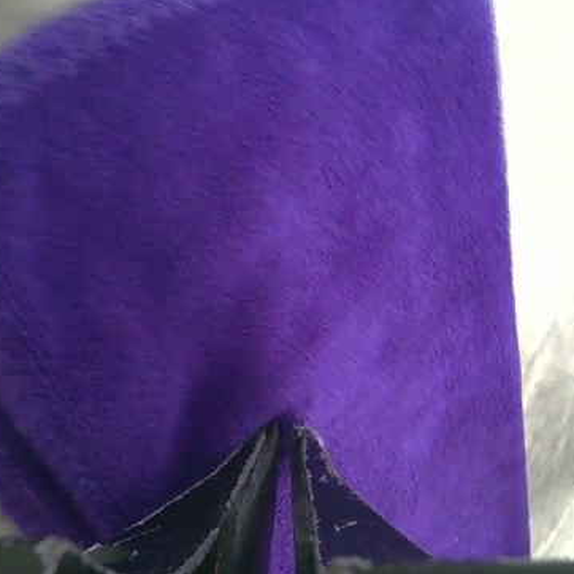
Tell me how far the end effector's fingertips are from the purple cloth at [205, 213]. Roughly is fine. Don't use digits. six centimetres
